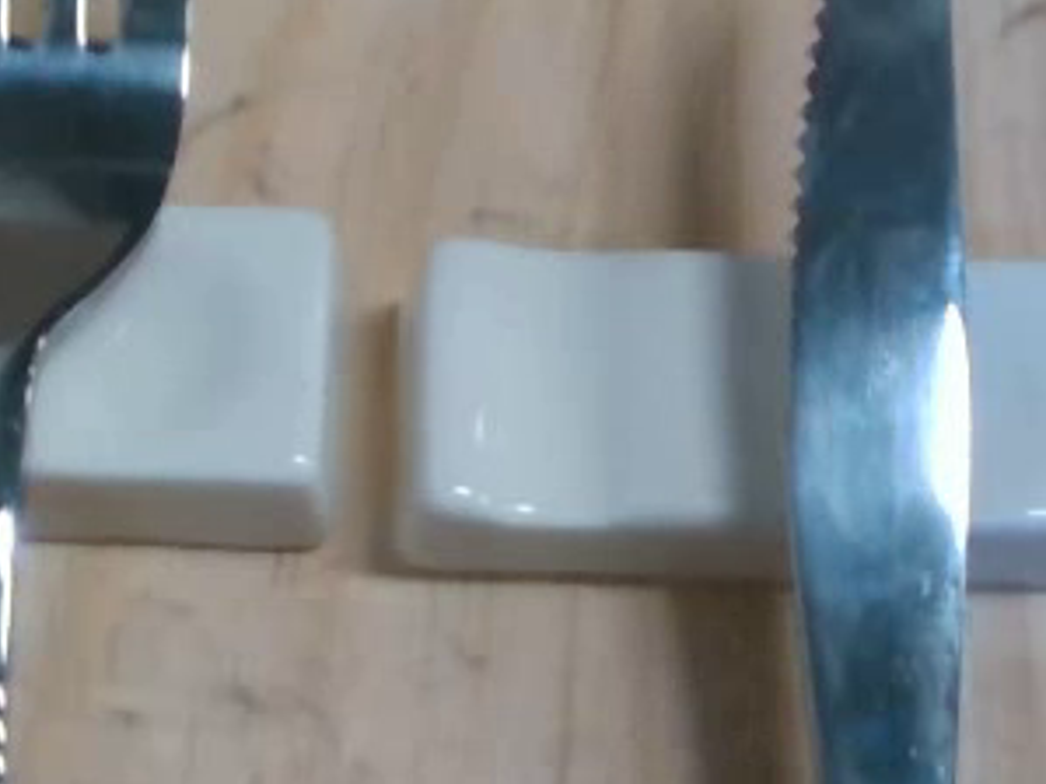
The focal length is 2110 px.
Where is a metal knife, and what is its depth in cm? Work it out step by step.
Location: (883, 362)
Edges: (795, 372), (967, 372)
Apparent size = 967 - 795 = 172 px
True size: about 1.5 cm
Distance = focal length * true size / apparent size = 2110 * 1.5 / 172 = 18.4 cm
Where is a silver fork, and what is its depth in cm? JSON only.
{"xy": [19, 159], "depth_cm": 20.9}
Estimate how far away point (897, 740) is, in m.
0.18
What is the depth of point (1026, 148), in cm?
24.6
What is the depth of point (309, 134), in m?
0.24
